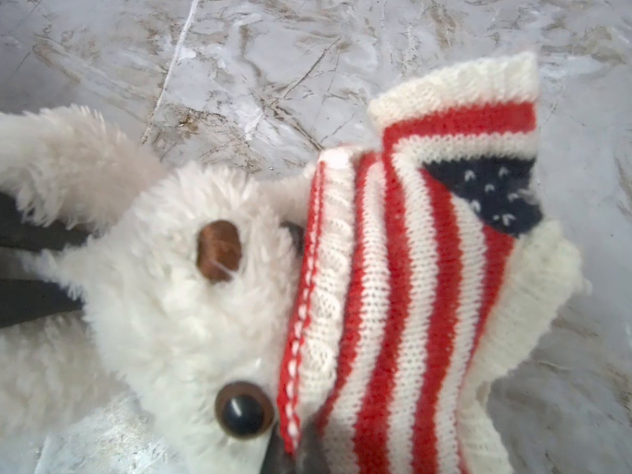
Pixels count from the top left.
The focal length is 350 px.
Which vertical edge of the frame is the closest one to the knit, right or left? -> right
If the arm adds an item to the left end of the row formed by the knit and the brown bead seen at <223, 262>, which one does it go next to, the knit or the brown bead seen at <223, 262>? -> the brown bead
